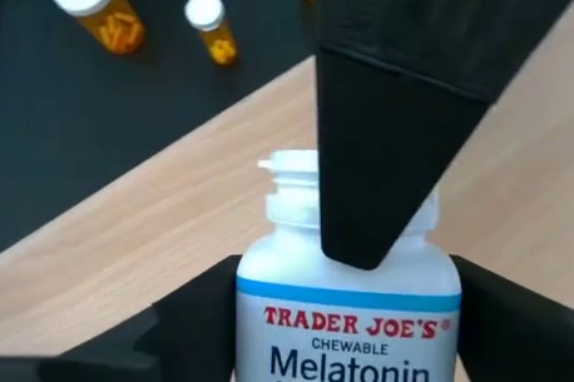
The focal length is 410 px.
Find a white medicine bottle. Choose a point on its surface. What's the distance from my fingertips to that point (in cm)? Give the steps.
Where the fingertips would meet: at (341, 278), depth: about 11.0 cm
White medicine bottle: at (346, 328), depth: about 7.8 cm
Ahead = object depth - fingertip depth = 7.8 - 11.0 = -3.2 cm
Right of the fingertips: about -0.2 cm
Down from the fingertips: about 0.4 cm
Total distance = sqrt(ahead^2 + right^2 + down^2) = sqrt((-3.2)^2 + (-0.2)^2 + 0.4^2) = 3.2 cm
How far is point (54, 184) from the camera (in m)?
0.340
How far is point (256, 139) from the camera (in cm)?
18.2
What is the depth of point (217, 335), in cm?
8.3
